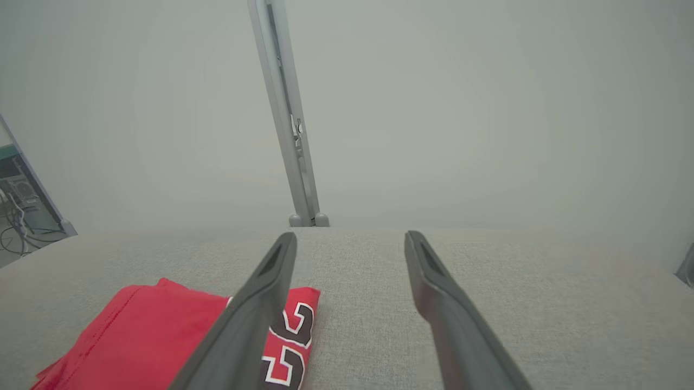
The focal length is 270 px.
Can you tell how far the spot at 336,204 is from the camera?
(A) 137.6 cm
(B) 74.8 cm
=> B
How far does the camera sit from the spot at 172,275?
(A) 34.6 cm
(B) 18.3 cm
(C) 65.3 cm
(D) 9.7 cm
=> A
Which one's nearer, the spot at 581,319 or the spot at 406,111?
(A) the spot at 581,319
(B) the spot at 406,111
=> A
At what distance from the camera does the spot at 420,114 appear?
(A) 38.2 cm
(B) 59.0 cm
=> B
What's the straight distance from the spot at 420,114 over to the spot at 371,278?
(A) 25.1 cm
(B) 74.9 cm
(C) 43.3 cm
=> C
